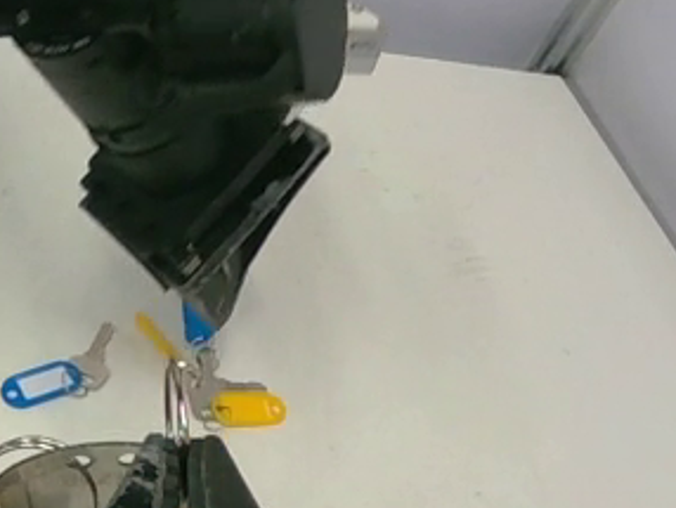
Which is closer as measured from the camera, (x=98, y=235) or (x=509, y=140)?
(x=98, y=235)

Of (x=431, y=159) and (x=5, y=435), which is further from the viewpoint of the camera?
(x=431, y=159)

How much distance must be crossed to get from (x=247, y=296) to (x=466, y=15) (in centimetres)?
48.7

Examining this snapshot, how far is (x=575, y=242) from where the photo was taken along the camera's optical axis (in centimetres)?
80.7

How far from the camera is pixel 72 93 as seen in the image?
34.9cm

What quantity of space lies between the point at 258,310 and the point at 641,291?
0.349 m

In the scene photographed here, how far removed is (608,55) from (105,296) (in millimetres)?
625

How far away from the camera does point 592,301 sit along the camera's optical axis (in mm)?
758

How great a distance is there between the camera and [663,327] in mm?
772

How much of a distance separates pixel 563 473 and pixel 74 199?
373 mm

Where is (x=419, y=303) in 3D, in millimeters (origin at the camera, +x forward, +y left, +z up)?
(677, -56, -37)

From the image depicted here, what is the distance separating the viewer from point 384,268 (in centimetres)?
68.9

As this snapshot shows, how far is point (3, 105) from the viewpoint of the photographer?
0.653 meters

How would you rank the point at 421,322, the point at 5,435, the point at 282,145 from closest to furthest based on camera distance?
the point at 282,145 → the point at 5,435 → the point at 421,322

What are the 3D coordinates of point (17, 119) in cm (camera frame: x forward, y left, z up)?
(64.9, 23.1, 9.8)

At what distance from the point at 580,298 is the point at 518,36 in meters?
0.374

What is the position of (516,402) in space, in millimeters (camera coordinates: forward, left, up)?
(646, -120, -103)

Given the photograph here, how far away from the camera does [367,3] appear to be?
92.9 centimetres

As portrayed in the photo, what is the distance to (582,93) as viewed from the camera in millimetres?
1014

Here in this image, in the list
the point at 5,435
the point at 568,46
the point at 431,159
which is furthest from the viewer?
the point at 568,46

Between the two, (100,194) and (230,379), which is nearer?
(100,194)

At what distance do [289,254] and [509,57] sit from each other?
48.5 cm

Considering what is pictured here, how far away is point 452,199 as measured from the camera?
2.561ft
